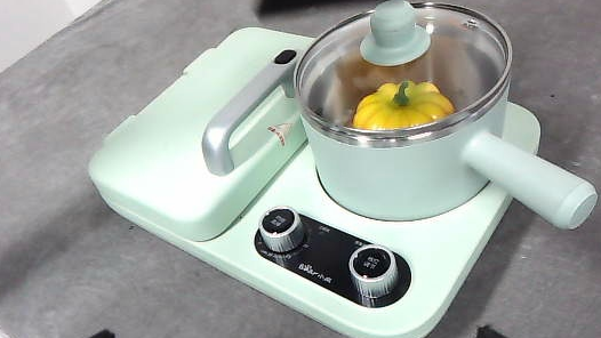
Measured across, the lid comes to ten centimetres.
The span of the lid along its longest direction is fifteen centimetres.
The camera's distance to the lid comes out to thirty-six centimetres.
